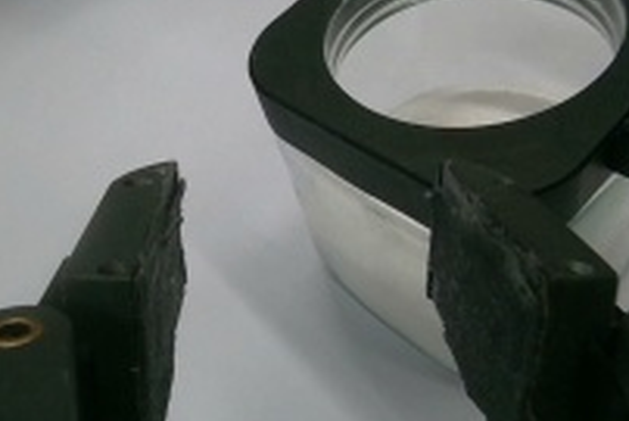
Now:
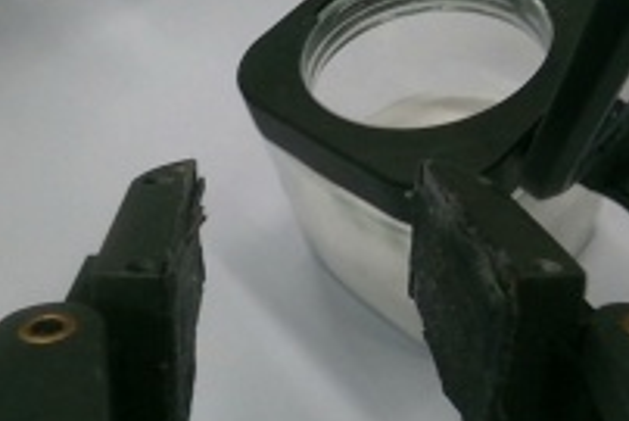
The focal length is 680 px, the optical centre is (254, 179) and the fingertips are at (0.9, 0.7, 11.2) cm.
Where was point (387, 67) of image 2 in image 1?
[412, 56]
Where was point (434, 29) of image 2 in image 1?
[468, 14]
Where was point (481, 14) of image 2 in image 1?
out of view
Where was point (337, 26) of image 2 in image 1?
[362, 8]
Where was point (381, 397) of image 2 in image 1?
[393, 412]
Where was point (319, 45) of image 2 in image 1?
[341, 29]
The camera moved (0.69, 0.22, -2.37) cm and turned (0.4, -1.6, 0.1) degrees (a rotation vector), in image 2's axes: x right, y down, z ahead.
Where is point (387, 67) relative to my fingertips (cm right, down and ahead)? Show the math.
In image 1: (412, 56)
Lens distortion: small
Without the rotation = (412, 56) rotated by (-0.4, 1.6, -0.1) degrees = (432, 60)
Disparity in x = 432 - 387 = 45 px
Pixels from centre = 432 - 254 = 178 px
Depth = (focal length · move right - pixels from centre · move ahead) / disparity = (680 · 0.69 - 178 · (-2.37)) / 45 = (469.2 - (-421.86)) / 45 = 891.06 / 45 = 19.8 cm
Right of the camera = (x - centre x) · depth / focal length = (387 - 254) · 19.8 / 680 = 3.9 cm
Down from the camera = (y - centre y) · depth / focal length = (67 - 179) · 19.8 / 680 = -3.3 cm
Offset = (right, down, depth) - fingertips = (3.9, -3.3, 19.8) - (0.9, 0.7, 11.2) = (3.0, -4.0, 8.6) cm
Between the fingers? no
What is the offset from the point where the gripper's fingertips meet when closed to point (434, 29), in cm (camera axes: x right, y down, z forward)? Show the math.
In image 1: (468, 14)
Lens distortion: small
Without the rotation = (468, 14) rotated by (-0.4, 1.6, -0.1) degrees = (488, 17)
Disparity in x = 488 - 434 = 54 px
Pixels from centre = 488 - 254 = 234 px
Depth = (focal length · move right - pixels from centre · move ahead) / disparity = (680 · 0.69 - 234 · (-2.37)) / 54 = (469.2 - (-554.58)) / 54 = 1023.78 / 54 = 19.0 cm
Right of the camera = (x - centre x) · depth / focal length = (434 - 254) · 19.0 / 680 = 5.0 cm
Down from the camera = (y - centre y) · depth / focal length = (29 - 179) · 19.0 / 680 = -4.2 cm
Offset = (right, down, depth) - fingertips = (5.0, -4.2, 19.0) - (0.9, 0.7, 11.2) = (4.1, -4.9, 7.8) cm
Between the fingers? no
